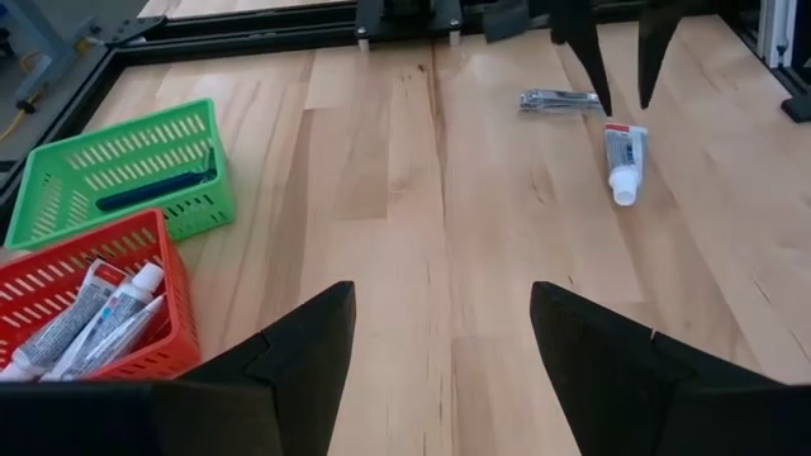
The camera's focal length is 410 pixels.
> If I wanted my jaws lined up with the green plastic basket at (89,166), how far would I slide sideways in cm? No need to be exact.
30 cm left.
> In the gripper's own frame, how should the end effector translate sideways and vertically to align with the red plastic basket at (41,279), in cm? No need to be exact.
27 cm left and 7 cm down.
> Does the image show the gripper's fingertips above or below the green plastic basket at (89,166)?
Below.
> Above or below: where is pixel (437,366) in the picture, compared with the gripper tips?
Below.
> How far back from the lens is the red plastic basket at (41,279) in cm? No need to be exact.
29 cm.
